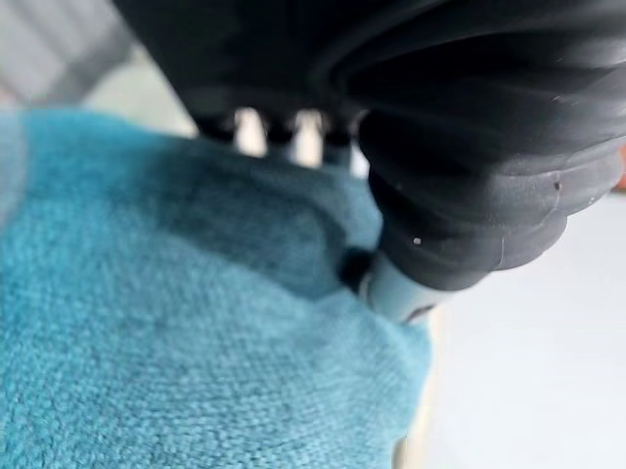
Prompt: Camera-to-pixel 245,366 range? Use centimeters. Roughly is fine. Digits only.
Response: 7

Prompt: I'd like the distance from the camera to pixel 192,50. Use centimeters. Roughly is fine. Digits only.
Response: 6

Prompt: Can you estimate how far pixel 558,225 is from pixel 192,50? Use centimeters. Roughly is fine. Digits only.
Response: 8

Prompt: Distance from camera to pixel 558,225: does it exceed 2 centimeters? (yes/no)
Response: Yes.

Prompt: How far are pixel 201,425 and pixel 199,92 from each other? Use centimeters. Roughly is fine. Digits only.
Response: 8

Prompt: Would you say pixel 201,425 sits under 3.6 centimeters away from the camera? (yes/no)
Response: No.

